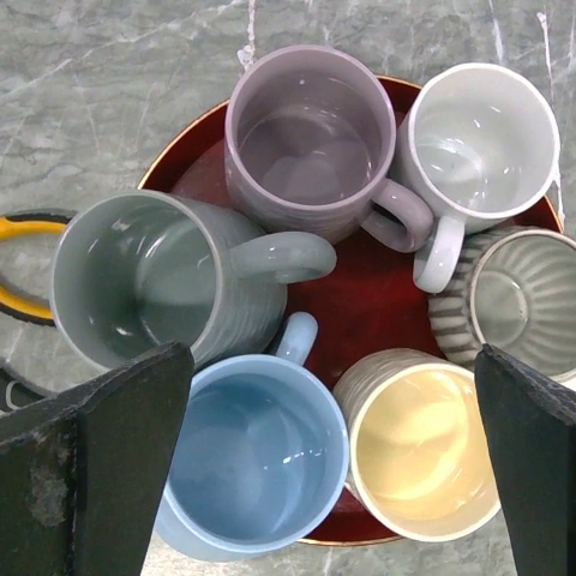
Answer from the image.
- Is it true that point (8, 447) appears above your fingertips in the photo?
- no
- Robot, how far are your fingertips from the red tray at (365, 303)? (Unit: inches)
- 8.1 inches
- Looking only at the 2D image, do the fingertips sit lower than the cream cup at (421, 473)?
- no
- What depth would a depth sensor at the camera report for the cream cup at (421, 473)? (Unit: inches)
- 12.0 inches
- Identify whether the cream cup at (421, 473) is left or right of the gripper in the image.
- right
